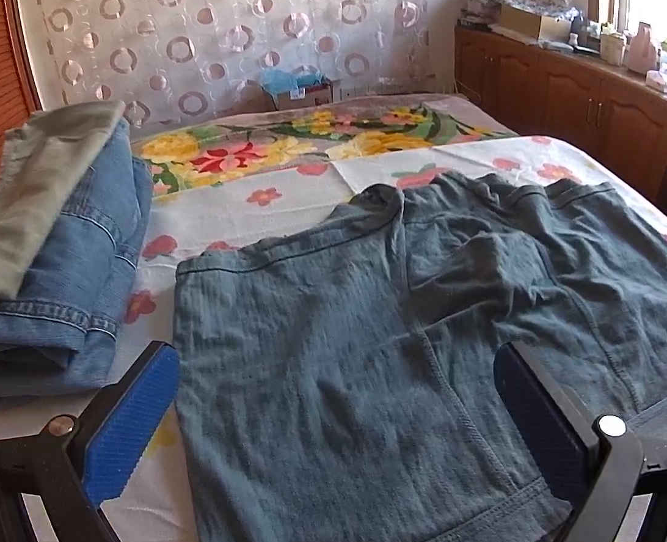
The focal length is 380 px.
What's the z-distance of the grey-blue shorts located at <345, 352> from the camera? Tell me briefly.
Close to 22.0 cm.
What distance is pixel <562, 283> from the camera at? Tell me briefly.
Looks like 24.2 cm.
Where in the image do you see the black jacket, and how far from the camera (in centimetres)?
There isn't a black jacket in this view.
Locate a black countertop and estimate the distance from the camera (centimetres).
I can't tell, because I don't see any black countertop.
